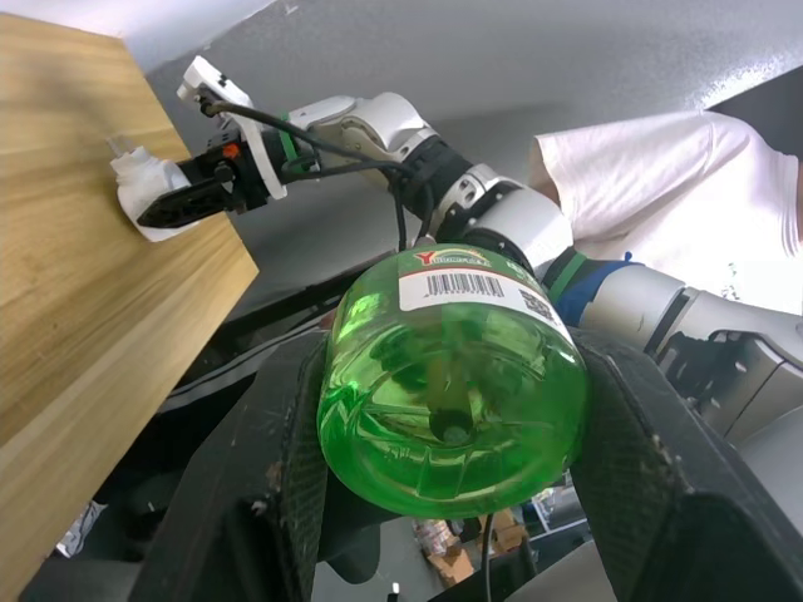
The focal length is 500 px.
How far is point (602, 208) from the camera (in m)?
0.630
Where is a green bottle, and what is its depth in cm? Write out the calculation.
Pixel: (453, 408)
Edges: (327, 362), (585, 404)
Apparent size = √((585 - 327)² + (404 - 362)²) = 261 px
Physical size ≈ 4.0 cm
Distance from the camera = focal length × physical size / apparent size = 500 × 4.0 / 261 = 7.7 cm
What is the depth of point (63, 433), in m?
0.270
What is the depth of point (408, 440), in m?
0.080
